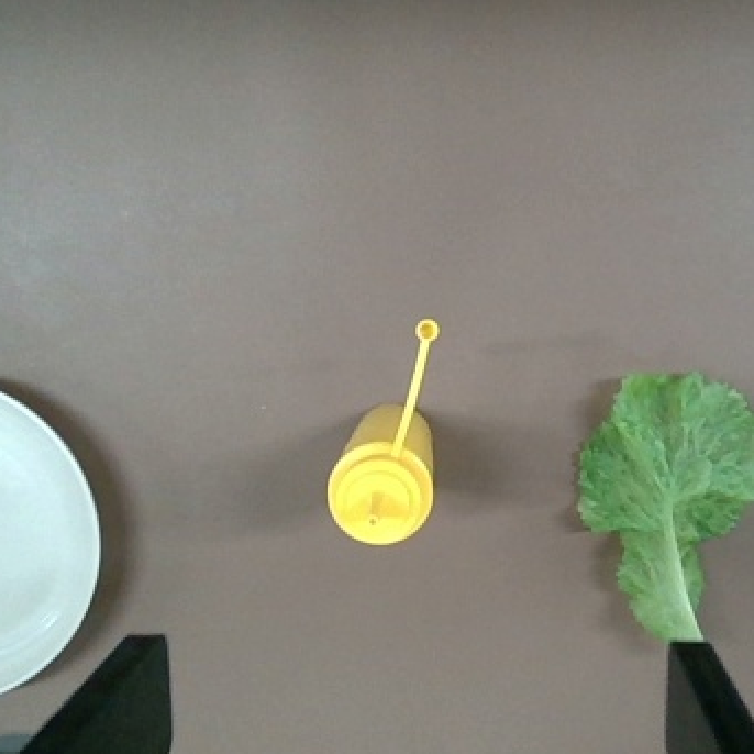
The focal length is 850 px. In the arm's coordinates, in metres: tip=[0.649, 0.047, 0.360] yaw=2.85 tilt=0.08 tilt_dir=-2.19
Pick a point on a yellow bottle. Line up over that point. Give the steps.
Yellow bottle: at (383, 482)
Going straight down, the gripper lands at: (444, 426)
Error right in the image ~ -0.026 m
Error up in the image ~ -0.005 m
Image right, in the arm's axes = (cos(yaw), sin(yaw)) = (cos(2.85), sin(2.85)) = (-0.958, 0.287)
Image up, in the arm's axes = (-sin(yaw), cos(yaw)) = (-0.287, -0.958)
Move = error right * image right + error up * image up = -0.026 * (-0.958, 0.287) + (-0.005) * (-0.287, -0.958) = (0.026, -0.003) m
Goal = tip + move = (0.649, 0.047) + (0.026, -0.003) = (0.675, 0.044) m
Distance to move = sqrt(0.026**2 + (-0.003)**2) = 0.026 m
Lined up to begin with (within 0.02 m)? 0.026 >= 0.02, so no
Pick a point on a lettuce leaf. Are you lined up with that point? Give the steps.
Lettuce leaf: at (673, 482)
Going straight down, the gripper lands at: (444, 426)
Error right in the image ~ 0.137 m
Error up in the image ~ -0.034 m
Image right, in the arm's axes = (cos(yaw), sin(yaw)) = (cos(2.85), sin(2.85)) = (-0.958, 0.287)
Image up, in the arm's axes = (-sin(yaw), cos(yaw)) = (-0.287, -0.958)
Move = error right * image right + error up * image up = 0.137 * (-0.958, 0.287) + (-0.034) * (-0.287, -0.958) = (-0.121, 0.072) m
Goal = tip + move = (0.649, 0.047) + (-0.121, 0.072) = (0.528, 0.119) m
Distance to move = sqrt((-0.121)**2 + 0.072**2) = 0.141 m
Lined up (within 0.02 m)? 0.141 >= 0.02, so no
